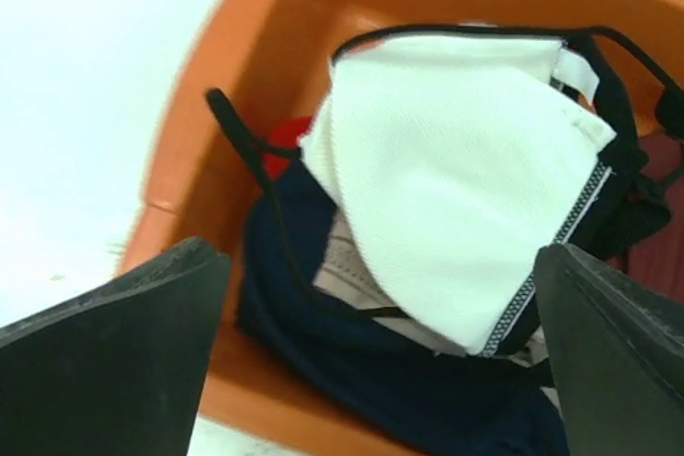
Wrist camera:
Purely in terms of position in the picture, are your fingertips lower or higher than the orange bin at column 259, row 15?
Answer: lower
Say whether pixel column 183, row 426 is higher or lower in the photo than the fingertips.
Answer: lower
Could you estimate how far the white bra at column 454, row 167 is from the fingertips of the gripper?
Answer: approximately 14.5 cm
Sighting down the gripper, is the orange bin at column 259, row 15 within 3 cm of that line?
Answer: no
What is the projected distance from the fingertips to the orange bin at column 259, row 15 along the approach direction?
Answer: approximately 16.4 cm
